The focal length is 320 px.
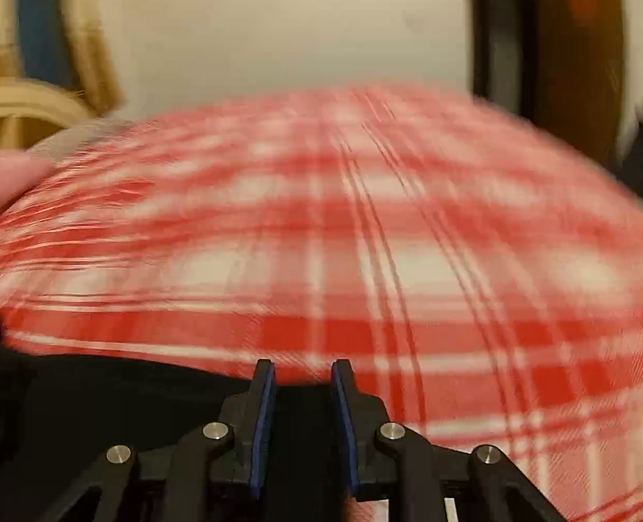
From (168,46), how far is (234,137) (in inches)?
69.07

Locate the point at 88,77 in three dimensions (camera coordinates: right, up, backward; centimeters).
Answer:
(-132.4, 112.1, -127.9)

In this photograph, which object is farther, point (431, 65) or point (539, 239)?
point (431, 65)

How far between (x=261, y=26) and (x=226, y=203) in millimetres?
2041

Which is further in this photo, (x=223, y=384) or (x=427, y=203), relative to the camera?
(x=427, y=203)

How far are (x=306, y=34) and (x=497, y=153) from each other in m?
1.873

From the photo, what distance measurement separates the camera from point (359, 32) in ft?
5.880

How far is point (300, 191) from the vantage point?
37.5cm

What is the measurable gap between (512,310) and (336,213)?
0.630 ft

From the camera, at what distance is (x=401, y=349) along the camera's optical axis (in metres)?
0.186

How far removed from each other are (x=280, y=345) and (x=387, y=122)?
653 mm

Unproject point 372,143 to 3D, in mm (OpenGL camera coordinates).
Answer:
(92, 207, -533)

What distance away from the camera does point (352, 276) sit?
0.244 m

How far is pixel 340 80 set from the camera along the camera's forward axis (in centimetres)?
196.5

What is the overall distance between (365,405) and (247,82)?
7.382 ft

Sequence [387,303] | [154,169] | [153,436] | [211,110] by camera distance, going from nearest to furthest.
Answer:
1. [153,436]
2. [387,303]
3. [154,169]
4. [211,110]

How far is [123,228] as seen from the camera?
0.357m

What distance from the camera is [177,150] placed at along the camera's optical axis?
0.647m

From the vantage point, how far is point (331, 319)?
0.683 ft

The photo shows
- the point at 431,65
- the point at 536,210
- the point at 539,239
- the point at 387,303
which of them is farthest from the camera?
the point at 431,65

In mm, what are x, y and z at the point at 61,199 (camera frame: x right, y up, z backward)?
(-528, 139, -492)

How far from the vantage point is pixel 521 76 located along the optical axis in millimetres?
2946

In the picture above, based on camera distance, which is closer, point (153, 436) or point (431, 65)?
point (153, 436)
